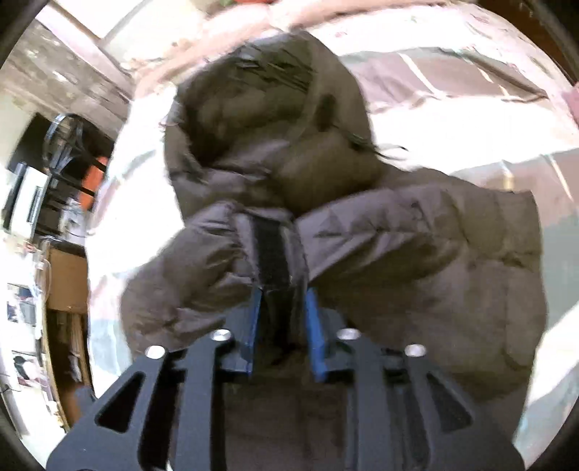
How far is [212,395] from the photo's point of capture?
0.160 feet

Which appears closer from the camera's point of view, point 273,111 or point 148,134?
point 273,111

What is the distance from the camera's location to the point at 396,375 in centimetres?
5.9

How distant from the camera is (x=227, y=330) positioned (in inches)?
3.09

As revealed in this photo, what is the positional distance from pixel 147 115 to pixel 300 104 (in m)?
0.60

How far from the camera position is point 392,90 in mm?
299

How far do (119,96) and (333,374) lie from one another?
151.5cm

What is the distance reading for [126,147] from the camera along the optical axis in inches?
22.12

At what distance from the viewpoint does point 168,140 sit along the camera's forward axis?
0.26 meters

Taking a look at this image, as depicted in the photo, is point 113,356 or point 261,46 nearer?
point 261,46

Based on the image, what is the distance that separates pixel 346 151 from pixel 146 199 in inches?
17.12

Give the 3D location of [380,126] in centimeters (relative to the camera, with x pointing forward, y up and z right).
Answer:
(29.4, 17.5, 15.2)

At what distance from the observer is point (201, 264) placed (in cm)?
13.4

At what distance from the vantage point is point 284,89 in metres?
0.28

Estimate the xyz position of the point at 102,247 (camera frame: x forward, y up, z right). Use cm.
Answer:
(47.9, -2.4, -51.0)

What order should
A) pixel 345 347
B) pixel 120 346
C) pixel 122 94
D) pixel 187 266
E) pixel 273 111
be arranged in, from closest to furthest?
pixel 345 347 → pixel 187 266 → pixel 273 111 → pixel 120 346 → pixel 122 94

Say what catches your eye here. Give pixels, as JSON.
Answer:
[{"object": "sleeve cuff", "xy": [271, 246]}, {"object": "jacket", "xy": [415, 246]}]
